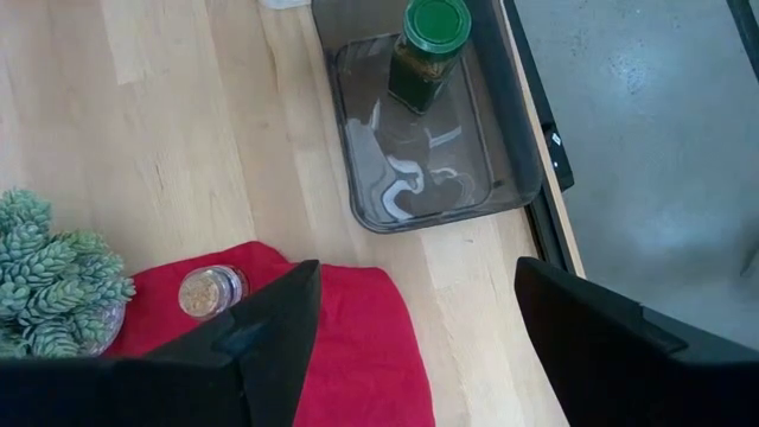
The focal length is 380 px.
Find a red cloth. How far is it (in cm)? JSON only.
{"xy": [368, 386], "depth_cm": 29.0}
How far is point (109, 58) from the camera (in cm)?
36.1
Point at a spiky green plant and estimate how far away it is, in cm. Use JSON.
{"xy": [64, 282], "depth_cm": 24.0}
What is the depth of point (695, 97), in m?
1.310
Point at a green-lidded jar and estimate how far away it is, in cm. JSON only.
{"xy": [431, 42], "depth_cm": 25.4}
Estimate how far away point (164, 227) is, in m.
0.346
